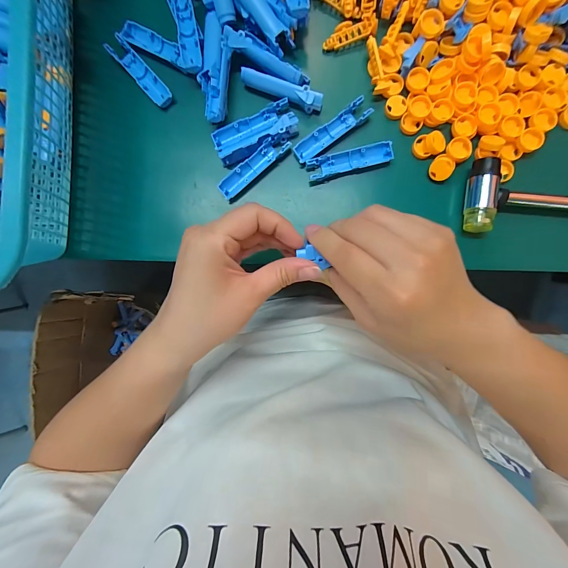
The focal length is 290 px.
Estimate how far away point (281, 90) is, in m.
0.261
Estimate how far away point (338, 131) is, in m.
0.265
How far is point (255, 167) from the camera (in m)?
0.270
